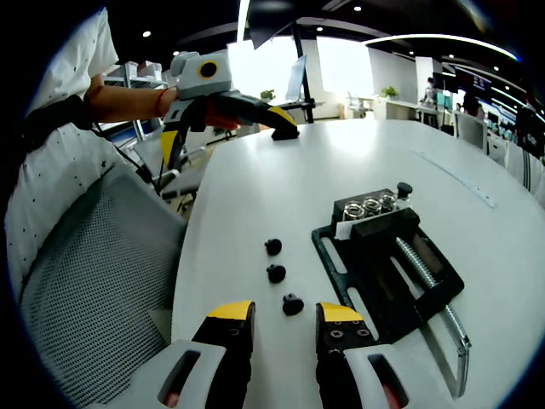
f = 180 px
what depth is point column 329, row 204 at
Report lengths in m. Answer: about 0.256 metres
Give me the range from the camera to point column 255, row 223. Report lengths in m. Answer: about 0.248 metres
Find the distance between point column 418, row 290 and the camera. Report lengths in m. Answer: about 0.109 metres
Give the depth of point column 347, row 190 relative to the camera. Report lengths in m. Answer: about 0.278 metres
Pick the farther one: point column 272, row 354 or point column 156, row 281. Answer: point column 156, row 281
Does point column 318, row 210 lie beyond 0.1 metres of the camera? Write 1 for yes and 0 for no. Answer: 1
